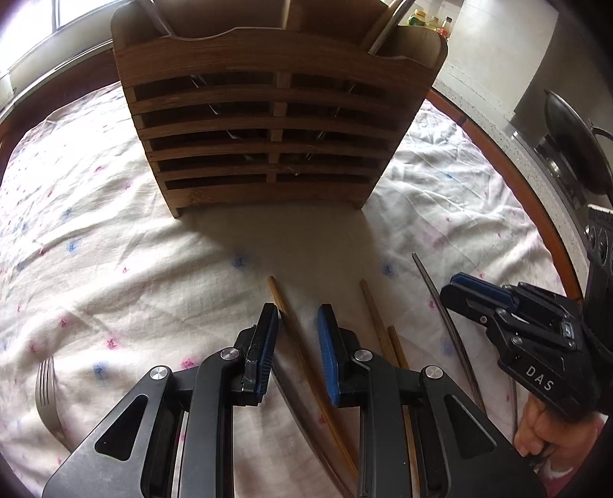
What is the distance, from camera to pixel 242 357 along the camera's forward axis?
0.261 ft

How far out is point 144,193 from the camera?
0.496 feet

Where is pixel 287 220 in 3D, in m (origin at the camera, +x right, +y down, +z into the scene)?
(-0.005, -0.021, 0.157)

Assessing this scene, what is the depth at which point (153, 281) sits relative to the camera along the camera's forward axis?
0.402 feet

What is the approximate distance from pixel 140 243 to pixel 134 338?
6.2cm

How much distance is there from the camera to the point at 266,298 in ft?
0.428

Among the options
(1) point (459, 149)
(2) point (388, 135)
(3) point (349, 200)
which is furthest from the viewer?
(1) point (459, 149)

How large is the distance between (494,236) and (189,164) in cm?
29.2

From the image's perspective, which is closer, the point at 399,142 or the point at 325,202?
the point at 399,142

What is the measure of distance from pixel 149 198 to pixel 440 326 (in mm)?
230

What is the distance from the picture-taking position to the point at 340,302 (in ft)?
0.448

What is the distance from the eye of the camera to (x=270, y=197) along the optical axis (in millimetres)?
152

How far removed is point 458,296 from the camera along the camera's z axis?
13.1 centimetres

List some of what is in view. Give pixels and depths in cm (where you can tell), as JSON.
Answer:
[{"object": "slatted wooden utensil holder", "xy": [267, 126], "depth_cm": 10.3}, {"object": "thin metal chopstick", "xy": [433, 290], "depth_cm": 15.0}, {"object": "wok", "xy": [575, 141]}, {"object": "light wooden chopstick", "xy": [306, 367], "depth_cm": 11.5}, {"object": "metal fork", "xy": [46, 390]}]

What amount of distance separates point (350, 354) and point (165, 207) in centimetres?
14.9

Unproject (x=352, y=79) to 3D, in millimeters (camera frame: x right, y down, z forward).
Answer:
(26, -77, 83)

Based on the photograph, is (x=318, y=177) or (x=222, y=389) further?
(x=318, y=177)

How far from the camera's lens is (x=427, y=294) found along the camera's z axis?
0.148 meters
